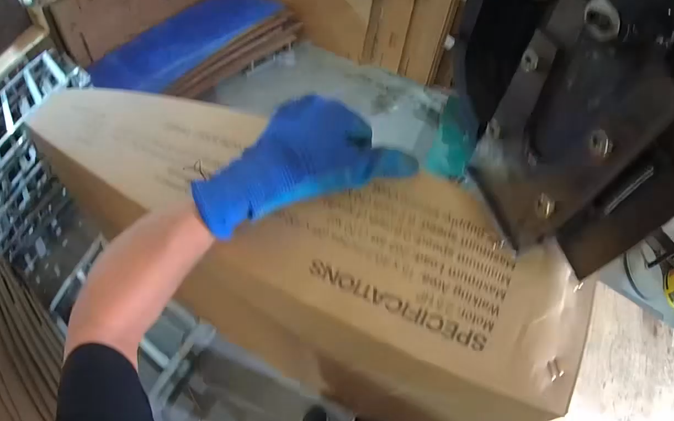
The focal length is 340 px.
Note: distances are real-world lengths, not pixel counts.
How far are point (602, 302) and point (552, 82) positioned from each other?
1616 mm

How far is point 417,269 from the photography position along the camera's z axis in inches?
9.55

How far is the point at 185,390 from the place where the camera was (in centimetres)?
108.6

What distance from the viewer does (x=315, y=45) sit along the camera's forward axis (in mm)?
2247

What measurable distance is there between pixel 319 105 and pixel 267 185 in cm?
7.4

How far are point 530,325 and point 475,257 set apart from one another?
0.222ft

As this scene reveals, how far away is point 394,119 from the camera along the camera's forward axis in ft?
6.85

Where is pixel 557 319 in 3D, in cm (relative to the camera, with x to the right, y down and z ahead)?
(16.7, 7.8, 20.8)

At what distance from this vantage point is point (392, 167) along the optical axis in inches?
10.00

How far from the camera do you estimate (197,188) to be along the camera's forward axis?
239 mm

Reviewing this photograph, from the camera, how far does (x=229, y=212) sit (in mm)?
243

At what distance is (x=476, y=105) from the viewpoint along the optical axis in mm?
229

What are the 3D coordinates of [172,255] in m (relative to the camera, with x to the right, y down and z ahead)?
(-0.131, 0.033, 0.247)

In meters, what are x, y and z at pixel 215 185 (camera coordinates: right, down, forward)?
(-0.090, -0.020, 0.241)

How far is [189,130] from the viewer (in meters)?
0.34

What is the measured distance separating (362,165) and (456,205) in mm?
80
